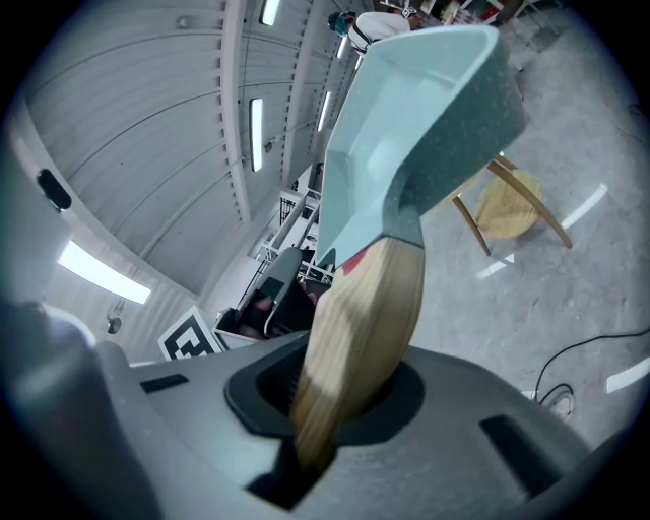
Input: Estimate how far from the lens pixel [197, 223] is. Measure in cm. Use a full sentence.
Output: Pixel [197, 223] sits 202.2 centimeters from the camera.
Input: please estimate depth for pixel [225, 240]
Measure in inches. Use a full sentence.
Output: Measured from the camera, pixel [225, 240] is 118.4 inches away.
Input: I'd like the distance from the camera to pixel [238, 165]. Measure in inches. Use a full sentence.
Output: Looking through the camera, pixel [238, 165] is about 81.7 inches away.
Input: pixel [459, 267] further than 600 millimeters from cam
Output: yes
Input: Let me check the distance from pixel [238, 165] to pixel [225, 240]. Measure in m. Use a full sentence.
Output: Pixel [225, 240] lies at a distance from pixel [238, 165] of about 1.655 meters.
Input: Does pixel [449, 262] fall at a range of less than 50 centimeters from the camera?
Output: no
